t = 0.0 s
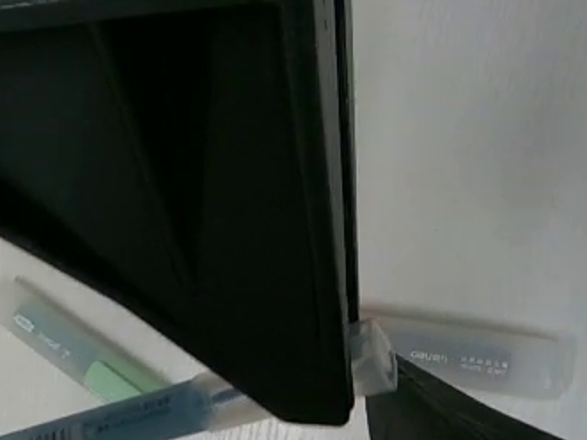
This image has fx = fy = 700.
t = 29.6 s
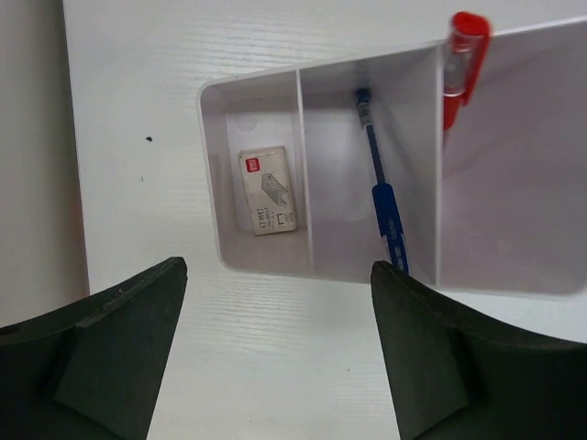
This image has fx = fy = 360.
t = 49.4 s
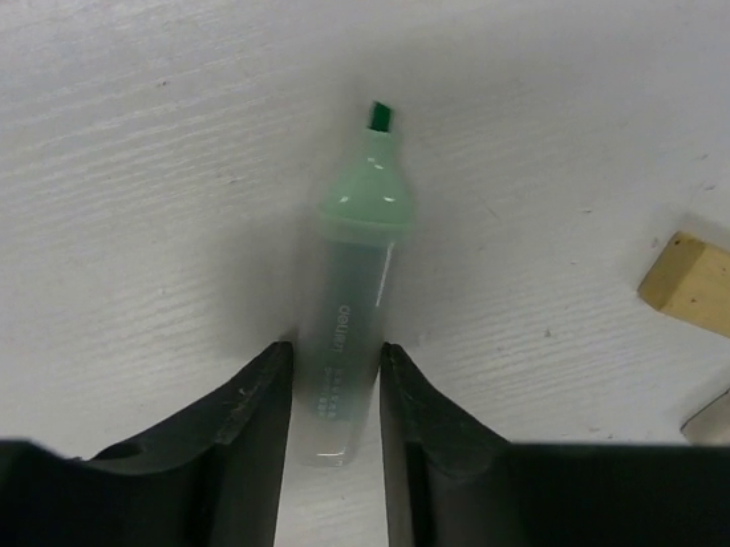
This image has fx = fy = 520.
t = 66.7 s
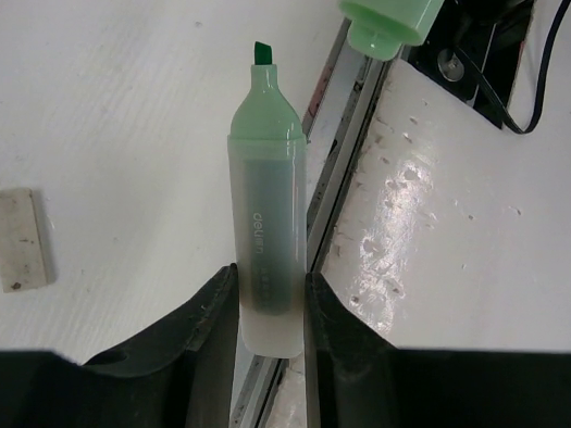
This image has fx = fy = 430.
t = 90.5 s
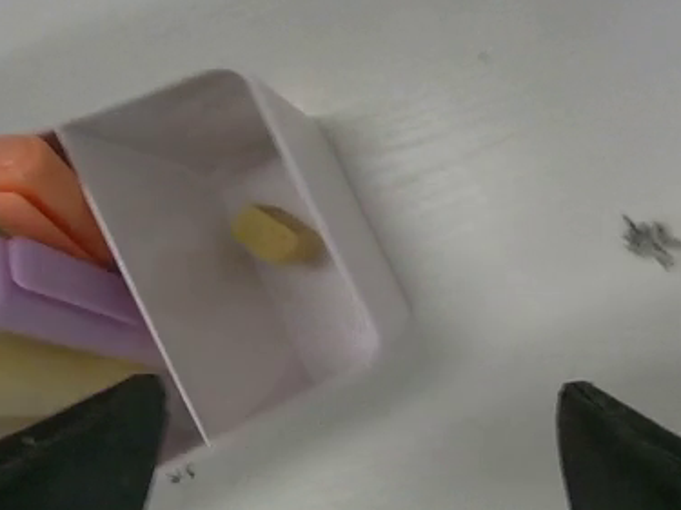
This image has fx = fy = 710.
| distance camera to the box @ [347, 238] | 0.212 m |
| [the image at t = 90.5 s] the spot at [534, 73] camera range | 0.245 m |
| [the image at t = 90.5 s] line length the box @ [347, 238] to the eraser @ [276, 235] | 0.042 m |
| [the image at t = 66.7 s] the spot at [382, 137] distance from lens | 0.336 m |
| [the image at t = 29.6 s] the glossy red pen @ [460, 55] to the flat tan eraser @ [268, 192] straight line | 0.139 m |
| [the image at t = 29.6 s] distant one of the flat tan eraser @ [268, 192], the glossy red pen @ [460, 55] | The flat tan eraser |
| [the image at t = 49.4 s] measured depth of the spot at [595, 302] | 0.154 m |
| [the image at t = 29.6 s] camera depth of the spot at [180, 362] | 0.282 m |
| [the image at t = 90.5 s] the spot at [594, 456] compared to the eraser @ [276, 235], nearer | The spot at [594, 456] |
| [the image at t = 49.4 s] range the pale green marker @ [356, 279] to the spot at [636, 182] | 0.079 m |
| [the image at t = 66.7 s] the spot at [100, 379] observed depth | 0.042 m |
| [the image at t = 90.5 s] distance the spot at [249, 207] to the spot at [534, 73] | 0.108 m |
